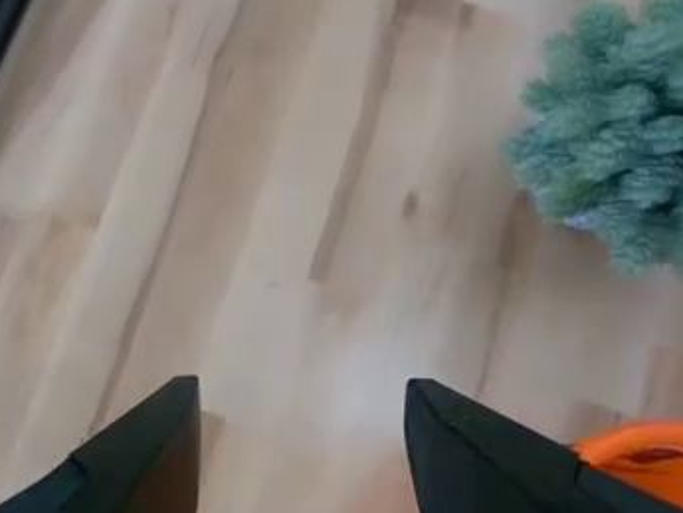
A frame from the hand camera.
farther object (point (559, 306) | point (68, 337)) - point (559, 306)
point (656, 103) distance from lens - 0.333 meters
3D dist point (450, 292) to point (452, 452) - 0.328 meters
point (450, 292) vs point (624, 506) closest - point (624, 506)
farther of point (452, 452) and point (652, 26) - point (652, 26)
